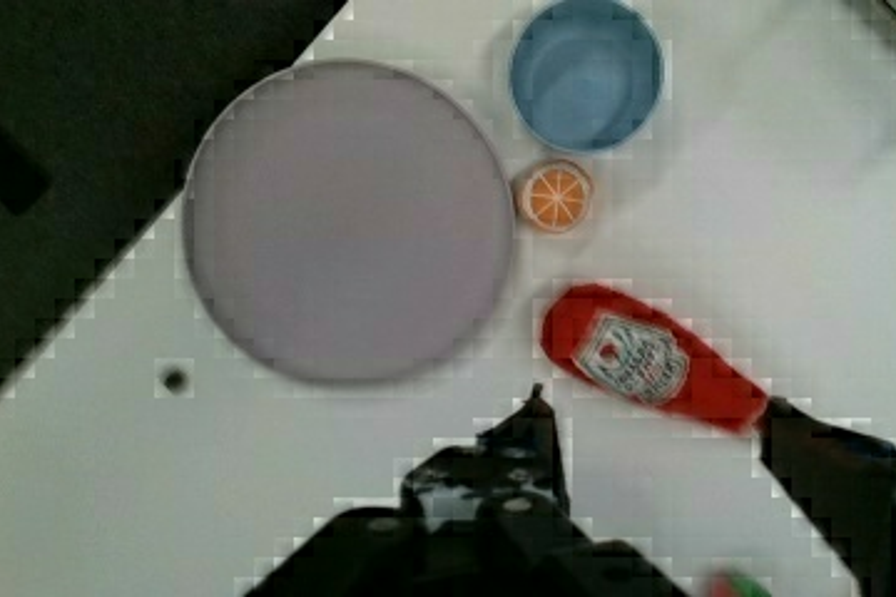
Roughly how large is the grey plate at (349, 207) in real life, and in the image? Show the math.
Real size ~ 22.9 cm
Edges: (185, 220), (511, 220)
Apparent size = 511 - 185 = 326 px
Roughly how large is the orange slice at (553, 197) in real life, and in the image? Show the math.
Real size ~ 5.3 cm
Edges: (535, 225), (576, 165)
Apparent size = sqrt((576 - 535)**2 + (225 - 165)**2) = 73 px
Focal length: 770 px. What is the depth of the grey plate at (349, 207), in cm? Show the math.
Depth = focal length * real size / apparent size = 770 * 22.9 / 326 = 54.1 cm
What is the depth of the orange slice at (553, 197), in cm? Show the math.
Depth = focal length * real size / apparent size = 770 * 5.3 / 73 = 55.9 cm
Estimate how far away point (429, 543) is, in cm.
10.8
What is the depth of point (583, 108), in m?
0.565
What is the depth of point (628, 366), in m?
0.543
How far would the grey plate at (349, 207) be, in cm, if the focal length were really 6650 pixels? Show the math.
Depth = focal length * real size / apparent size = 6650 * 22.9 / 326 = 467.1 cm
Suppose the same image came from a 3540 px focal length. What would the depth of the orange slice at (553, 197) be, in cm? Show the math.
Depth = focal length * real size / apparent size = 3540 * 5.3 / 73 = 257.0 cm
